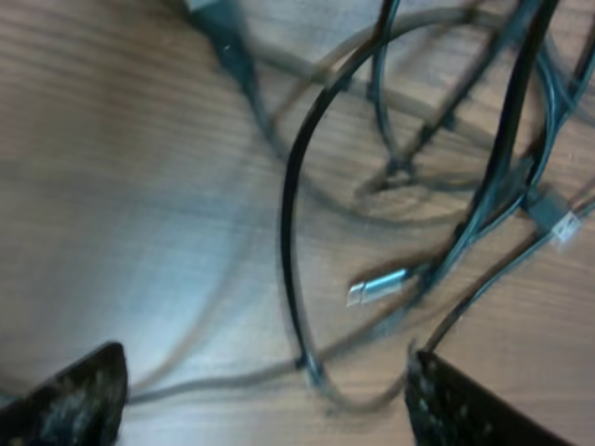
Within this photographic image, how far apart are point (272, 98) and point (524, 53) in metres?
0.10

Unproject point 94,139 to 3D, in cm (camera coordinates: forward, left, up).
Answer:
(15.3, 8.0, 3.3)

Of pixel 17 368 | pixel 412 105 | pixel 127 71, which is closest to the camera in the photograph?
pixel 127 71

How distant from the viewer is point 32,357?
19.4cm

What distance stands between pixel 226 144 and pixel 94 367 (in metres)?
0.11

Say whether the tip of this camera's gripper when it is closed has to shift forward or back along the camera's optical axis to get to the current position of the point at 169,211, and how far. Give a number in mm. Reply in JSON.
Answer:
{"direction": "forward", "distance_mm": 77}

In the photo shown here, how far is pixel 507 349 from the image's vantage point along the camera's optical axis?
0.807ft

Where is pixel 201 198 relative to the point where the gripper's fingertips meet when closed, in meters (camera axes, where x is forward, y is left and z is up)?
(0.077, 0.035, 0.044)

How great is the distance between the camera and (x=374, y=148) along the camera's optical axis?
175mm

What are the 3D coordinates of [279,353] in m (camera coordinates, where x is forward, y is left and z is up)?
(0.219, 0.010, -0.071)

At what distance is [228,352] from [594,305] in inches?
8.28

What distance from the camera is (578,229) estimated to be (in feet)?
0.70

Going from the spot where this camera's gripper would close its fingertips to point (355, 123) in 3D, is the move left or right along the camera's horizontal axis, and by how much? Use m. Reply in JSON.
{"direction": "right", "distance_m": 0.030}

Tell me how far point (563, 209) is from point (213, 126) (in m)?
0.17

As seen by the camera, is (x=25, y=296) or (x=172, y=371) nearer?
(x=25, y=296)

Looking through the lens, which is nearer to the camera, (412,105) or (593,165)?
(412,105)

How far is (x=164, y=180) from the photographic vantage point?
165 millimetres

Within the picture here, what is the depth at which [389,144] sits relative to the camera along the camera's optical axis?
0.575ft

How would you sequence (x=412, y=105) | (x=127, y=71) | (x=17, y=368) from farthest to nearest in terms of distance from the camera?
(x=17, y=368) > (x=412, y=105) > (x=127, y=71)

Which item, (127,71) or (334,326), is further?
(334,326)

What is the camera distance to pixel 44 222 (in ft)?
0.54

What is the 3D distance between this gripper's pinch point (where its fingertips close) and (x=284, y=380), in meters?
0.14

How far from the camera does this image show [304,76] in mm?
157

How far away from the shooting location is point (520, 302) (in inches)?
9.06

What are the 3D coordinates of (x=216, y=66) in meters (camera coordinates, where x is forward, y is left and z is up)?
(0.150, 0.031, 0.059)

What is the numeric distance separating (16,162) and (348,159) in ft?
0.44
